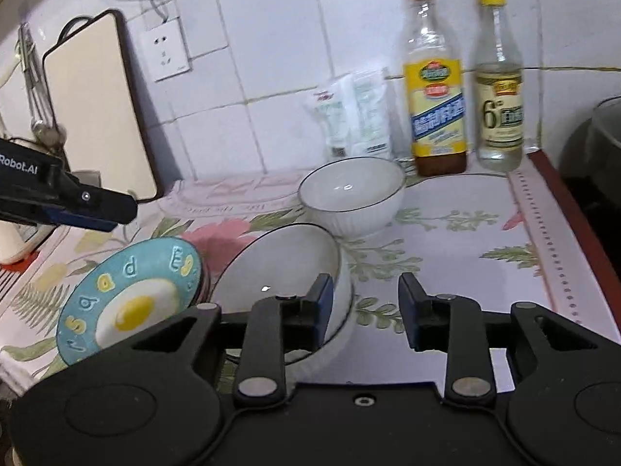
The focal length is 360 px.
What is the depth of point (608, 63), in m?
0.422
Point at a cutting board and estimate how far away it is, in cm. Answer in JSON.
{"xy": [87, 69], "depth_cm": 49.5}
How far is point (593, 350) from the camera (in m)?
0.061
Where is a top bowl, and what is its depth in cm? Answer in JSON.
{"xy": [351, 196], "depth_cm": 43.8}
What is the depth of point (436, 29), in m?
0.409
